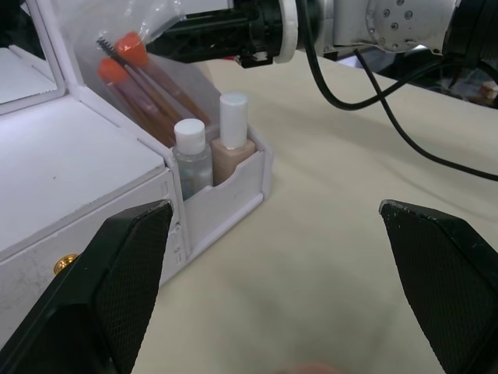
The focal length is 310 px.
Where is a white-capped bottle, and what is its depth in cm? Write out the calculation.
Position in the image: (192, 152)
Edge pixels: (185, 120), (200, 190)
Apparent size = √((200 − 185)² + (190 − 120)²) = 72 px
Physical size ≈ 5.8 cm
Distance from the camera = focal length × physical size / apparent size = 310 × 5.8 / 72 = 25.0 cm
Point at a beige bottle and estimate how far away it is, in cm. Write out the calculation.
Position in the image: (232, 148)
Edge pixels: (230, 93), (235, 169)
Apparent size = √((235 − 230)² + (169 − 93)²) = 76 px
Physical size ≈ 7.0 cm
Distance from the camera = focal length × physical size / apparent size = 310 × 7.0 / 76 = 28.6 cm
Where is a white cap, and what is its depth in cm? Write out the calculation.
Position in the image: (189, 130)
Edge pixels: (188, 119), (192, 154)
Apparent size = √((192 − 188)² + (154 − 119)²) = 35 px
Physical size ≈ 2.7 cm
Distance from the camera = focal length × physical size / apparent size = 310 × 2.7 / 35 = 23.9 cm
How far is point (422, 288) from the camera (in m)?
0.078
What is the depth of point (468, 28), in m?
0.212
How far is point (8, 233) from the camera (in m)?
0.153
